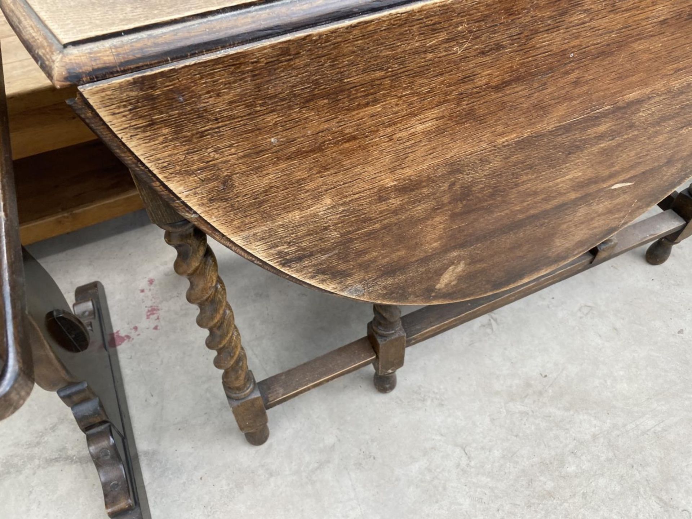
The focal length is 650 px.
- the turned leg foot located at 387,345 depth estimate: 1101 mm.
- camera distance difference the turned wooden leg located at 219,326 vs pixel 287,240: 150 mm.
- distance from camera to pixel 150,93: 643 mm.
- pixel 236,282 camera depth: 1419 mm.
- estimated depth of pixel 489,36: 733 mm.
